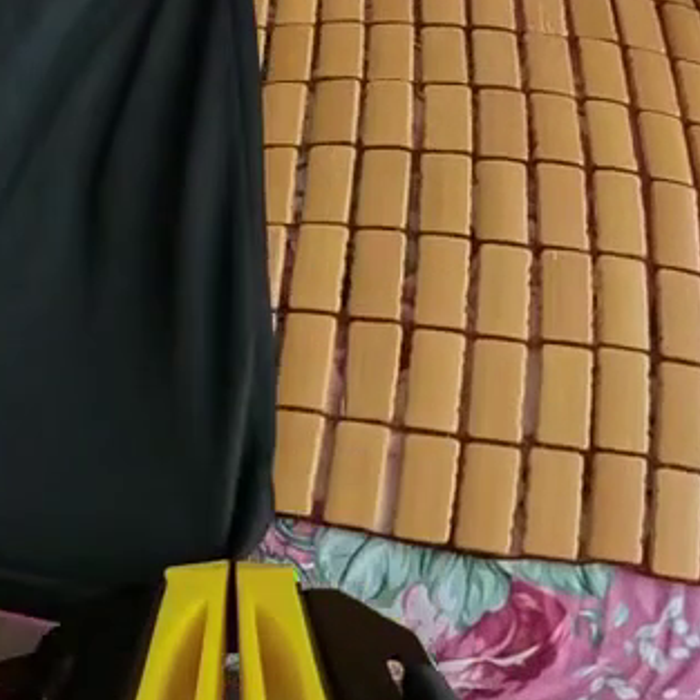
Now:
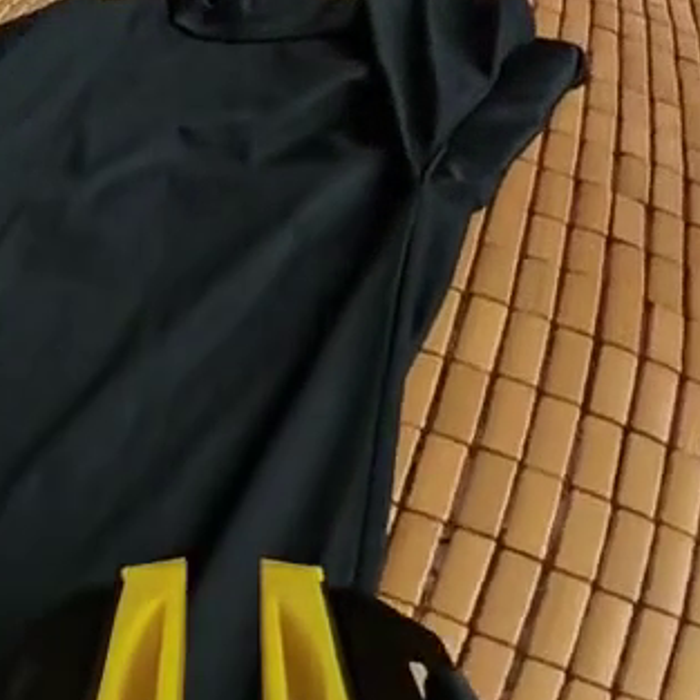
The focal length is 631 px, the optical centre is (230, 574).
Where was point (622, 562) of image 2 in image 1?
[499, 130]
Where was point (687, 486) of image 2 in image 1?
[551, 57]
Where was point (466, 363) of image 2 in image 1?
[287, 24]
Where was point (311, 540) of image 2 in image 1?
[163, 186]
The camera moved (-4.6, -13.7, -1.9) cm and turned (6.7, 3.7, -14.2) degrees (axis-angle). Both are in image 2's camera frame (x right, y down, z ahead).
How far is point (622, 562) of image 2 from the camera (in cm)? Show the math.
Same point in image 1: (499, 130)
Lens distortion: too large to triangulate
Estimated depth ~ 28.5 cm
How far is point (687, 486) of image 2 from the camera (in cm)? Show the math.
Same point in image 1: (551, 57)
Lens distortion: too large to triangulate
Estimated depth ~ 28.4 cm
